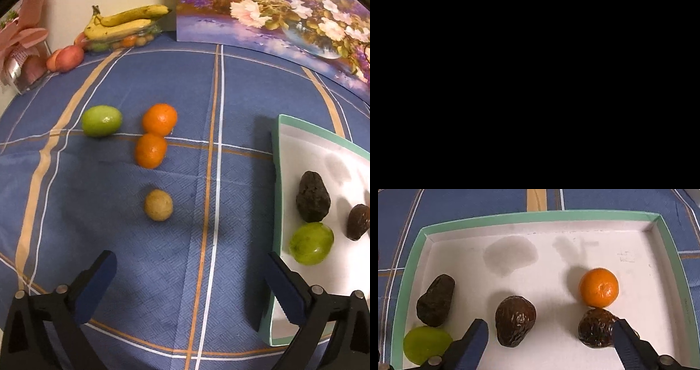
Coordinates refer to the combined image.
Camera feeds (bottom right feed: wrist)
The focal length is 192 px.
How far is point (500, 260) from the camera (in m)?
0.201
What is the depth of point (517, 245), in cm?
20.8
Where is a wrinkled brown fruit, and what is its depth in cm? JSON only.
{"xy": [595, 328], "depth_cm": 14.0}
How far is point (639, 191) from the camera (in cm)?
24.2
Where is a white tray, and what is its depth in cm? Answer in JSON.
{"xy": [405, 293], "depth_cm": 16.5}
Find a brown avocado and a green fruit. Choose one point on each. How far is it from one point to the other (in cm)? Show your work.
Brown avocado: at (515, 320), depth ~ 14.4 cm
Green fruit: at (425, 343), depth ~ 13.2 cm
Offset in the image plane ~ 8.4 cm
Depth offset = 14.4 - 13.2 = 1.2 cm
Total distance = sqrt(offset in the image plane**2 + depth offset**2) = sqrt(8.4**2 + 1.2**2) = 8.5 cm
